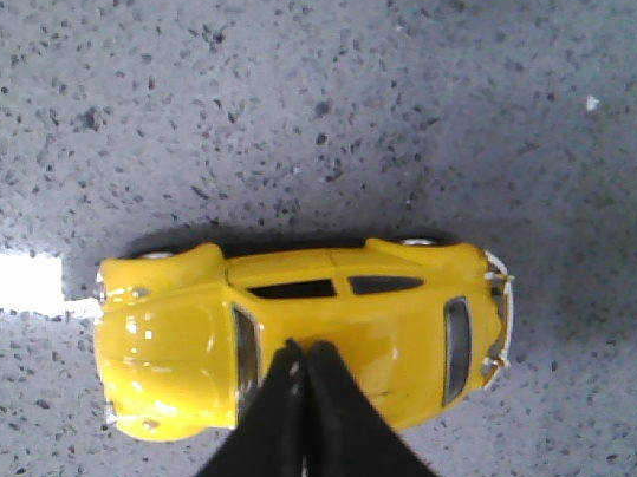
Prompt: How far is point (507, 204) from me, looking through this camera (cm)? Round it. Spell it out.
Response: Seventeen centimetres.

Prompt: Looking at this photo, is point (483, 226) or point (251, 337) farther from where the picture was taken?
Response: Point (483, 226).

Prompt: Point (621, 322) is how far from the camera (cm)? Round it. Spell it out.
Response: Eighteen centimetres.

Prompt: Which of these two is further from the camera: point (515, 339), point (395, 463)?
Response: Point (515, 339).

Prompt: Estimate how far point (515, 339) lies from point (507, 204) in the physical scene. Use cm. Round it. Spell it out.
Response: Four centimetres.

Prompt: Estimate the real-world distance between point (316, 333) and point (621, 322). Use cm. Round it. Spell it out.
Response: Eleven centimetres.

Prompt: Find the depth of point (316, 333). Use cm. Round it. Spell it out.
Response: Thirteen centimetres.

